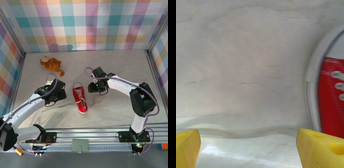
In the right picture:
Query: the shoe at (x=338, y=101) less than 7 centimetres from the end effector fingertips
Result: no
